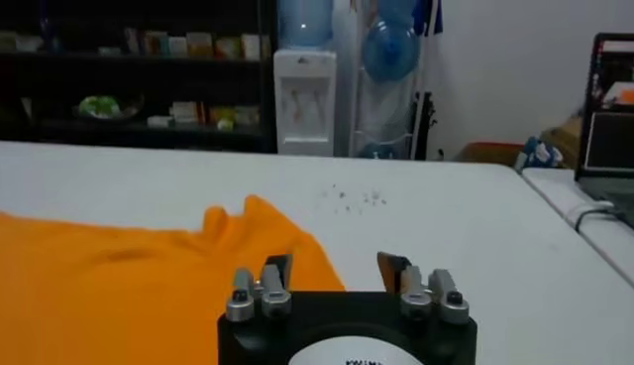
In the comparison between the surface at column 313, row 279 and the surface at column 609, row 81, the closer to the camera is the surface at column 313, row 279.
The range from the camera to the surface at column 595, row 203 is 489 mm.
The real-world distance between the surface at column 42, row 348 and the surface at column 489, row 129 is approximately 2169 mm.
The camera depth at the surface at column 303, row 149 is 1721 mm.
The distance between the lens and the surface at column 489, row 129 is 1971 mm.
The range from the camera to the surface at column 42, row 348 is 291 mm.
The surface at column 610, row 262 is at a depth of 401 mm.
